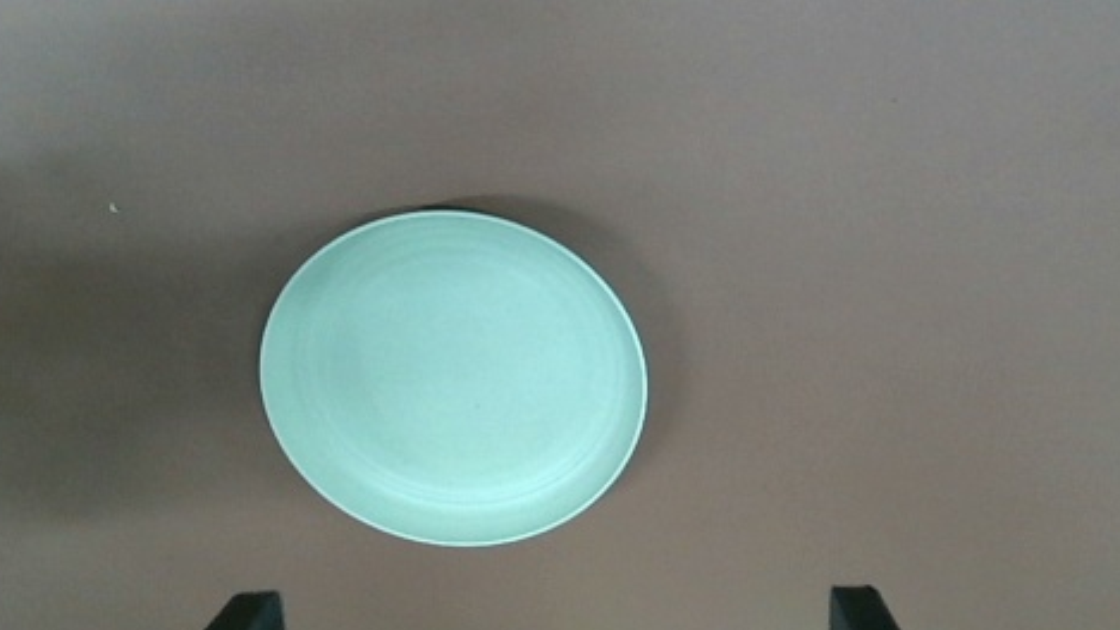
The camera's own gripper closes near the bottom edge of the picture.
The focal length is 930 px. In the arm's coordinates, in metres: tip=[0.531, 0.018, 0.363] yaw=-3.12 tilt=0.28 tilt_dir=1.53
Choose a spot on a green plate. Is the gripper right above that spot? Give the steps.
Green plate: pixel (454, 380)
Going straight down, the gripper lands at: (603, 119)
Gap right in the picture: about -0.091 m
Gap up in the picture: about -0.157 m
Picture right, in the arm's axes = (cos(yaw), sin(yaw)) = (cos(-3.12), sin(-3.12)) = (-1.000, -0.022)
Picture up, in the arm's axes = (-sin(yaw), cos(yaw)) = (0.022, -1.000)
Move = gap right * picture right + gap up * picture up = -0.091 * (-1.000, -0.022) + (-0.157) * (0.022, -1.000) = (0.088, 0.159) m
Goal = tip + move = (0.531, 0.018) + (0.088, 0.159) = (0.619, 0.177) m
Distance to move = sqrt(0.088^2 + 0.159^2) = 0.182 m
Lined up (within 0.02 m)? 0.182 >= 0.02, so no
